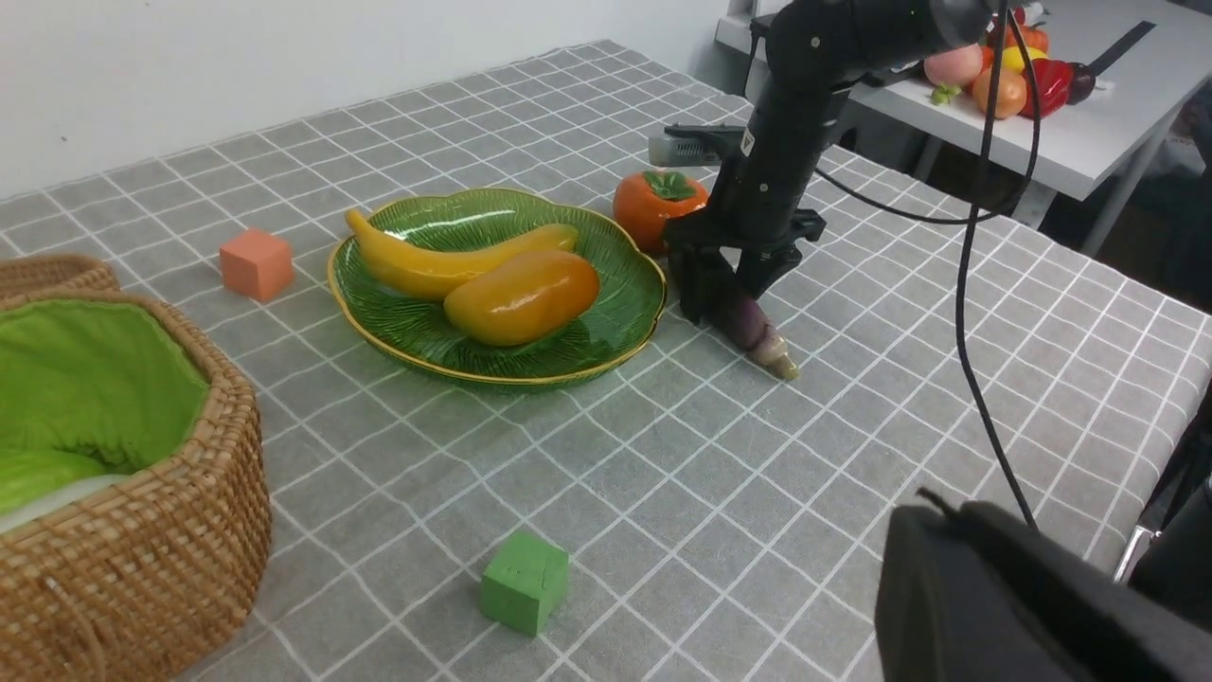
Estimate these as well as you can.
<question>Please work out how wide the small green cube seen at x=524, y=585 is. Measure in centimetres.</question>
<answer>approx. 4.5 centimetres</answer>
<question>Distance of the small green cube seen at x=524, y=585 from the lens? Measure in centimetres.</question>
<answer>approx. 45.6 centimetres</answer>
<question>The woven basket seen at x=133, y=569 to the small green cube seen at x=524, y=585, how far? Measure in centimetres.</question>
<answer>approx. 18.4 centimetres</answer>
